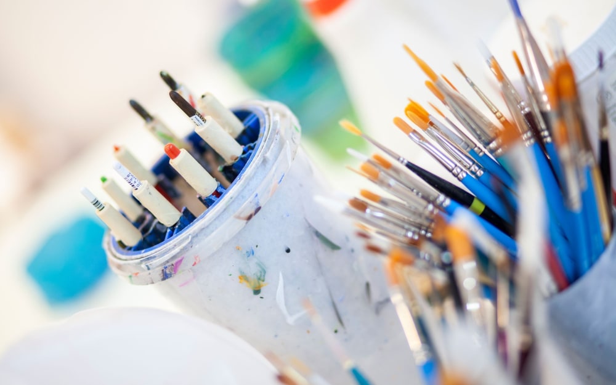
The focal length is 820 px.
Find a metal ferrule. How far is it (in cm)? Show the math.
Location: (534, 64)
Edges: (522, 19), (547, 110)
Apparent size = sqrt((547 - 522)**2 + (110 - 19)**2) = 94 px
Physical size ~ 4.9 cm
Distance = focal length * physical size / apparent size = 820 * 4.9 / 94 = 42.7 cm
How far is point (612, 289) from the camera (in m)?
0.39
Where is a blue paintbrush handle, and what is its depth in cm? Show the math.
Location: (488, 229)
Edges: (450, 203), (517, 249)
Apparent size = sqrt((517 - 450)**2 + (249 - 203)**2) = 81 px
Physical size ~ 4.2 cm
Distance = focal length * physical size / apparent size = 820 * 4.2 / 81 = 42.5 cm
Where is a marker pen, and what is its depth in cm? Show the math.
Location: (156, 202)
Edges: (113, 164), (183, 227)
Apparent size = sqrt((183 - 113)**2 + (227 - 164)**2) = 94 px
Physical size ~ 5.5 cm
Distance = focal length * physical size / apparent size = 820 * 5.5 / 94 = 48.0 cm
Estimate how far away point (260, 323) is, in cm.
50.0
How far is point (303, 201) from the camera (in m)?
0.50
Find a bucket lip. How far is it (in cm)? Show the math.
Location: (224, 206)
Edges: (132, 281), (296, 121)
Apparent size = sqrt((296 - 132)**2 + (281 - 121)**2) = 229 px
Physical size ~ 13.3 cm
Distance = focal length * physical size / apparent size = 820 * 13.3 / 229 = 47.6 cm
